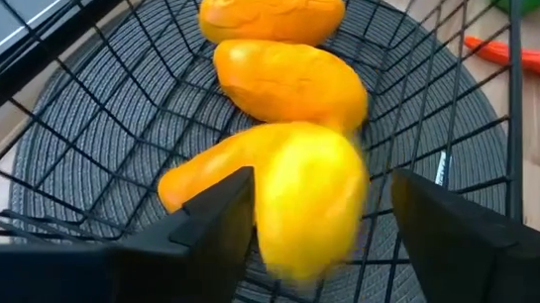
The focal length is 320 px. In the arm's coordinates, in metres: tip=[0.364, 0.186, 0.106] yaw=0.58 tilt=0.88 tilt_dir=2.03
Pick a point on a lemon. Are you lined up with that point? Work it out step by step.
Lemon: pixel (308, 193)
Spot straight below the gripper: (318, 202)
Gap right in the image ≈ -0.004 m
Gap up in the image ≈ 0.004 m
Image right, in the arm's axes = (cos(yaw), sin(yaw)) = (cos(0.58), sin(0.58)) = (0.836, 0.548)
Image up, in the arm's axes = (-sin(yaw), cos(yaw)) = (-0.548, 0.836)
Move = gap right × image right + gap up × image up = -0.004 × (0.836, 0.548) + 0.004 × (-0.548, 0.836) = (-0.006, 0.001) m
New position = tip + move = (0.364, 0.186) + (-0.006, 0.001) = (0.358, 0.187) m
Distance to move = √((-0.006)² + 0.001²) = 0.006 m
Lined up (within 0.02 m)? 0.006 < 0.02, so yes
